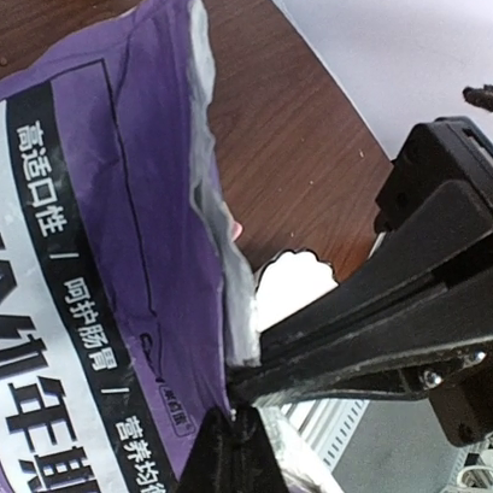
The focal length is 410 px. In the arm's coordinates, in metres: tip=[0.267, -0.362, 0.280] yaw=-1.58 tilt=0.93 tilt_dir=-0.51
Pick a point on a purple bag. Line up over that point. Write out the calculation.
Purple bag: pixel (41, 269)
Spot straight below the gripper: (171, 411)
Offset right in the image: about -0.045 m
Offset up in the image: about 0.043 m
Image right, in the arm's axes = (cos(yaw), sin(yaw)) = (cos(-1.58), sin(-1.58)) = (-0.009, -1.000)
Image up, in the arm's axes = (-sin(yaw), cos(yaw)) = (1.000, -0.009)
Move = offset right * image right + offset up * image up = -0.045 * (-0.009, -1.000) + 0.043 * (1.000, -0.009) = (0.043, 0.045) m
New position = tip + move = (0.267, -0.362) + (0.043, 0.045) = (0.310, -0.317) m
Distance to move = sqrt(0.043^2 + 0.045^2) = 0.062 m
Lined up before the move (within 0.02 m)? 0.062 >= 0.02, so no
